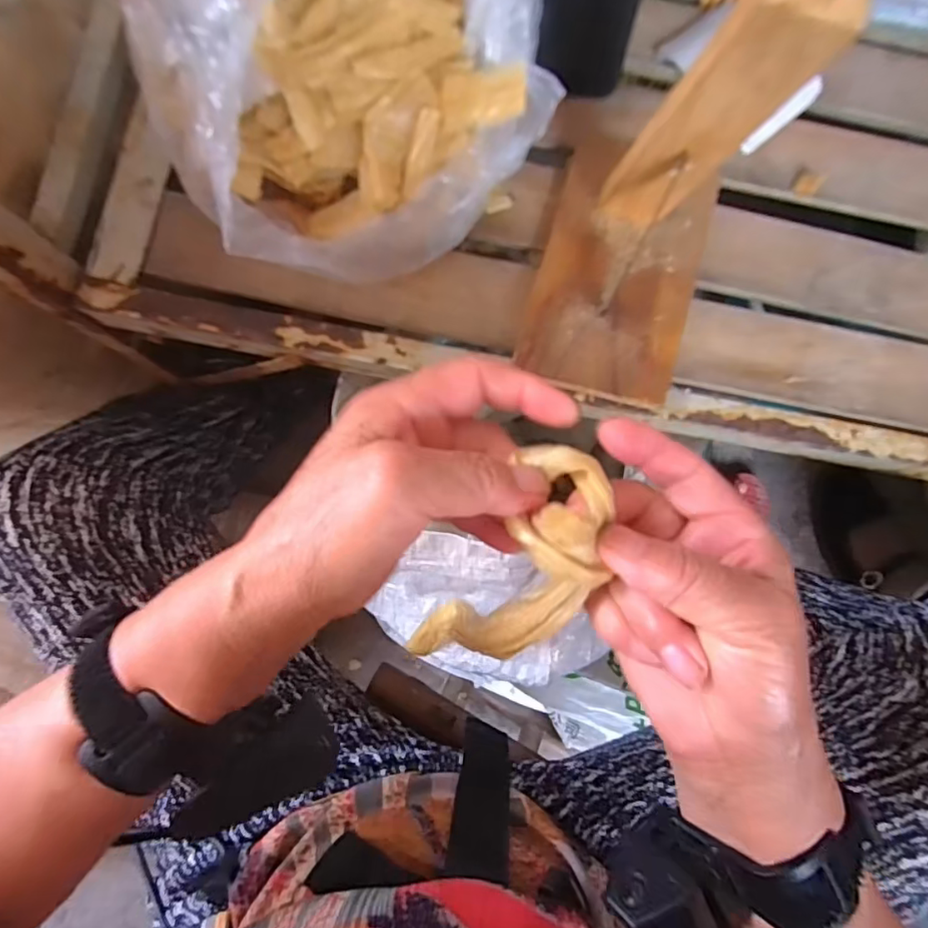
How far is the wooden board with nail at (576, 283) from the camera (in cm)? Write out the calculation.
Edges: (624, 142), (560, 385)
Physical size ≈ 16.6 cm
Size in the image = √((624 − 560)² + (385 − 142)²) = 251 px
Focal length ≈ 550 px
Distance from the camera = focal length × physical size ÷ size in the image = 550 × 16.6 ÷ 251 = 36.4 cm
